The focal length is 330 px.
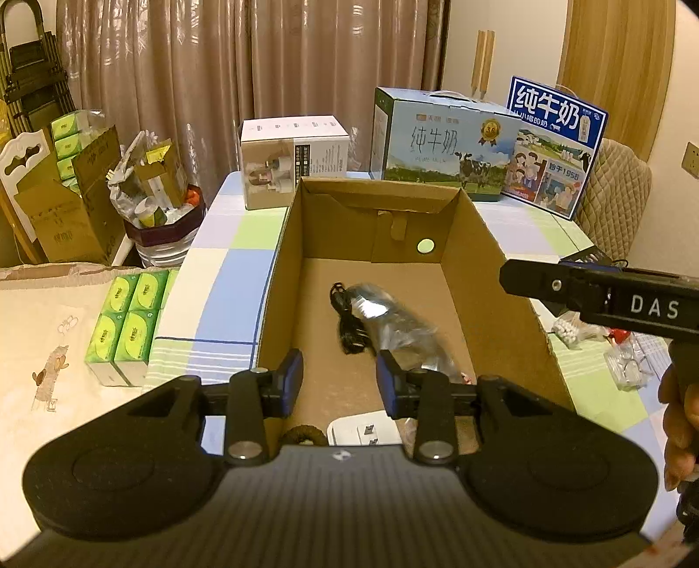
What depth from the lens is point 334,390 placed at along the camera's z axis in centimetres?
31.7

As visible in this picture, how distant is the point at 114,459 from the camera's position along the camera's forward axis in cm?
4.7

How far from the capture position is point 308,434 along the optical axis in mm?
273

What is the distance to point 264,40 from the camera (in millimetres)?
1069

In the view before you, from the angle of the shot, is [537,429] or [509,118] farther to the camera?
[509,118]

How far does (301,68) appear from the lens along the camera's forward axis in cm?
119.2

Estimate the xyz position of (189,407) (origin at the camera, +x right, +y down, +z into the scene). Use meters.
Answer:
(-0.039, 0.034, 0.073)

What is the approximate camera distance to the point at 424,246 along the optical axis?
457mm

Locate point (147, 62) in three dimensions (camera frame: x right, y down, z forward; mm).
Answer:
(-876, -969, 1035)

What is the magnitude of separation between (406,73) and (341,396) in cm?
137.1

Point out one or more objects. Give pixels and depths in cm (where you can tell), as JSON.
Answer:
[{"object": "silvery plastic bag", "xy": [402, 332]}, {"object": "white carton", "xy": [293, 162], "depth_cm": 51.4}, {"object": "open cardboard box", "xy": [280, 262], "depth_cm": 27.5}, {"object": "brown ring", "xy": [302, 435]}, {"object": "black cable", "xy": [350, 328]}]

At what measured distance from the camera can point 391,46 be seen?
114.2 centimetres

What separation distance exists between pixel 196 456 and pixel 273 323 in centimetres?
18.9

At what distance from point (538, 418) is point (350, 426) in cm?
21.9

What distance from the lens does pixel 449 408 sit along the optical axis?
0.08 metres

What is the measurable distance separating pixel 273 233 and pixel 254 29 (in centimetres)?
109.8

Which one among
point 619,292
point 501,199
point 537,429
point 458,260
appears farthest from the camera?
point 501,199

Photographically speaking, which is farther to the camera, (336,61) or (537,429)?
(336,61)
